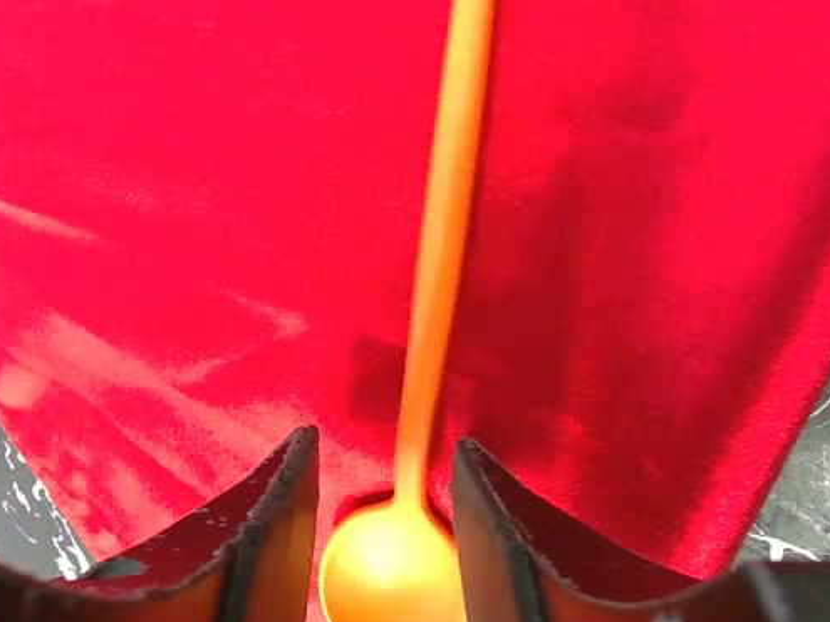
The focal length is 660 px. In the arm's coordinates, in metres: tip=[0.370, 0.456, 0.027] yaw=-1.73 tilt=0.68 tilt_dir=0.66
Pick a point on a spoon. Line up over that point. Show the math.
Spoon: at (389, 585)
Where the gripper would land: (390, 443)
Gap right in the picture ≈ 0.001 m
Gap up in the picture ≈ -0.041 m
Picture right, in the arm's axes = (cos(yaw), sin(yaw)) = (cos(-1.73), sin(-1.73)) = (-0.159, -0.987)
Picture up, in the arm's axes = (-sin(yaw), cos(yaw)) = (0.987, -0.159)
Move = gap right · picture right + gap up · picture up = 0.001 · (-0.159, -0.987) + (-0.041) · (0.987, -0.159) = (-0.041, 0.006) m
New position = tip + move = (0.370, 0.456) + (-0.041, 0.006) = (0.329, 0.462) m
Length of the move = √((-0.041)² + 0.006²) = 0.041 m
Lined up before moving (within 0.02 m)? 0.041 ≥ 0.02, so no
